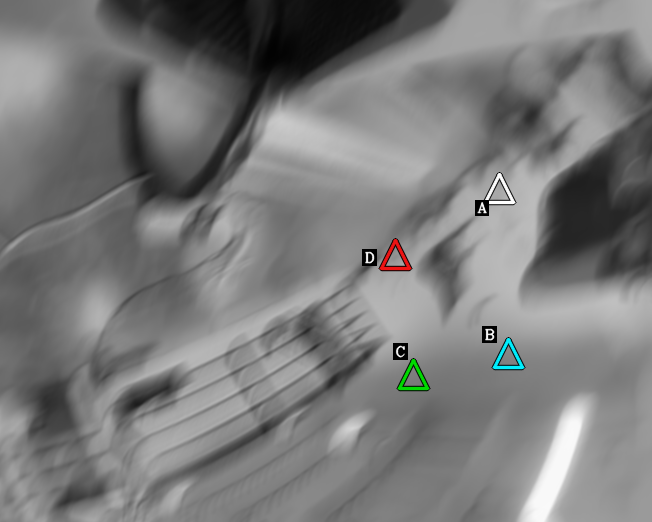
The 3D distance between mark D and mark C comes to 2.05 meters.
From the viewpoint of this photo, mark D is 3.63 meters away.
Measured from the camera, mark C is 4.25 meters away.
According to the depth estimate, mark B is 3.07 meters from the camera.
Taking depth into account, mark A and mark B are 1.95 meters apart.
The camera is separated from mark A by 2.56 meters.
